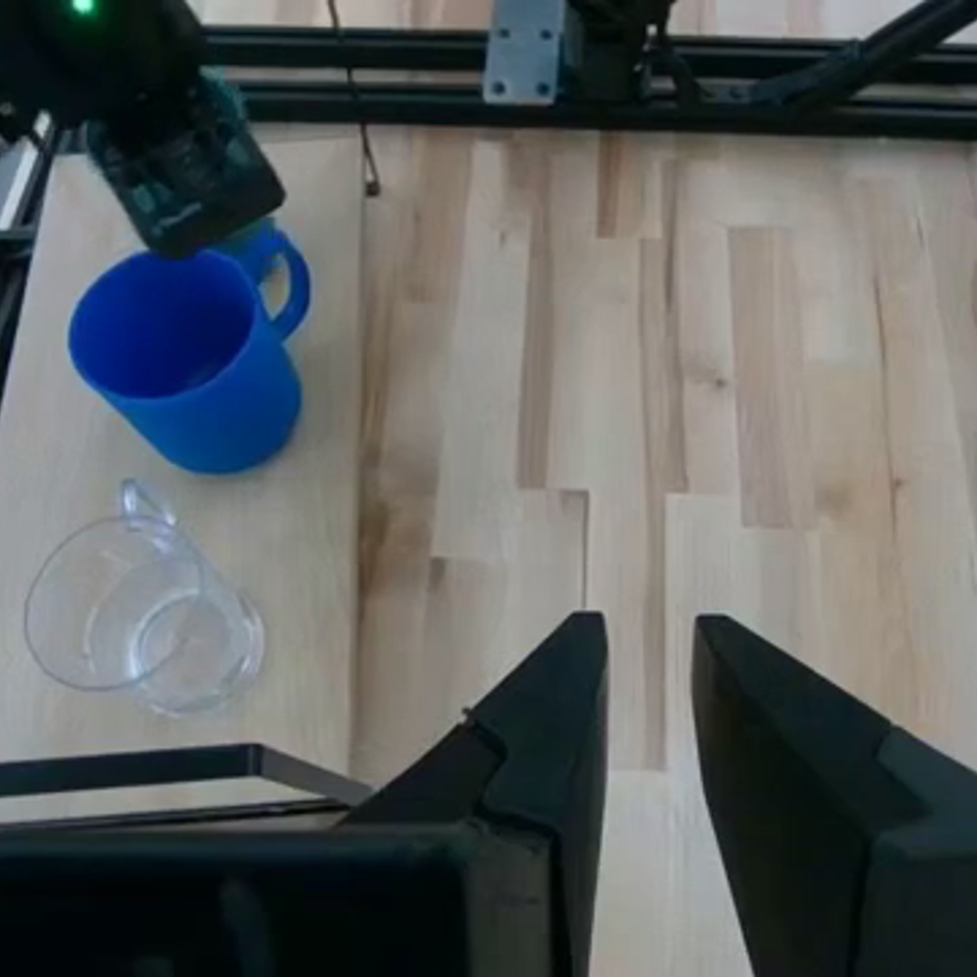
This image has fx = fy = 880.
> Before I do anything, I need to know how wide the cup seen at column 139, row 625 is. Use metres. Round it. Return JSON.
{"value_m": 0.08}
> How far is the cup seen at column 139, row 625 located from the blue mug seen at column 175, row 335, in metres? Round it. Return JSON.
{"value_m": 0.15}
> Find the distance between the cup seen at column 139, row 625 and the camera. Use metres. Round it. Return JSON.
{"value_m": 0.43}
